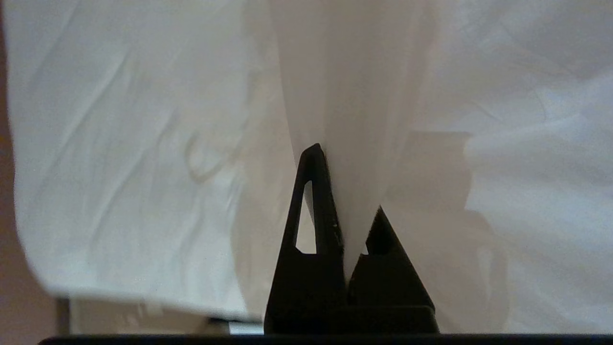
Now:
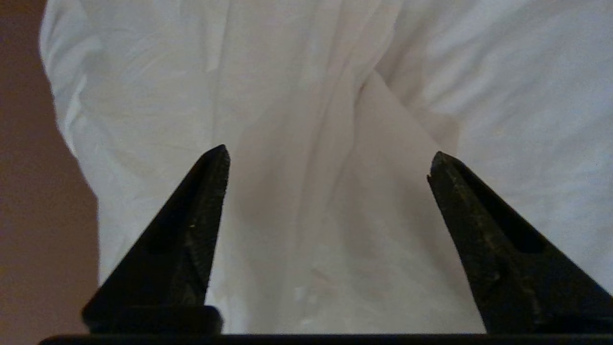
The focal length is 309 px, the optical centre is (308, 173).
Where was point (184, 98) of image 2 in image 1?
out of view
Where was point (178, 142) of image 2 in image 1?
out of view
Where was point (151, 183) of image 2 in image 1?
out of view
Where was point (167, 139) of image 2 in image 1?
out of view
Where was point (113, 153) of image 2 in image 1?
out of view
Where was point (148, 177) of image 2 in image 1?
out of view
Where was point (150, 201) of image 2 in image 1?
out of view
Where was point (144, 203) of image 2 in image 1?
out of view
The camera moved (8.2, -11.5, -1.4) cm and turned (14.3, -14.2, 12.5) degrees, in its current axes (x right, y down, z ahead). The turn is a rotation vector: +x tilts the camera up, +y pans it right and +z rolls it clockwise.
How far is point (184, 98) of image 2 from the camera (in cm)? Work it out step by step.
Match in image 1: out of view, so can't triangulate
Depth ≈ 28.4 cm
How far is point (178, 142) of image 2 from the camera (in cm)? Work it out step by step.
Match in image 1: out of view, so can't triangulate
Depth ≈ 28.4 cm
